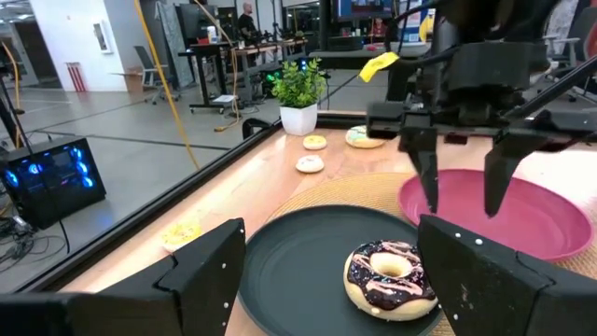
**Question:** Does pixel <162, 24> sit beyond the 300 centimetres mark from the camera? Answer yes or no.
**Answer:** Yes

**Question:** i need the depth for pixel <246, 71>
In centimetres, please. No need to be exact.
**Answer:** 465 centimetres, roughly.

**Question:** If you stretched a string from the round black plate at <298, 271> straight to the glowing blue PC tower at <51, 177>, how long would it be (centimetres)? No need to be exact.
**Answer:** Roughly 252 centimetres in a straight line.

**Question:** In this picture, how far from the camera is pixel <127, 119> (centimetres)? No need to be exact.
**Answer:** Roughly 447 centimetres from the viewpoint.

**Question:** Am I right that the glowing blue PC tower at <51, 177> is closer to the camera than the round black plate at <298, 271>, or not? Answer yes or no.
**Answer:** No

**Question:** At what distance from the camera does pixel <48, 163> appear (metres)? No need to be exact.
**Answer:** 2.09 metres, roughly.

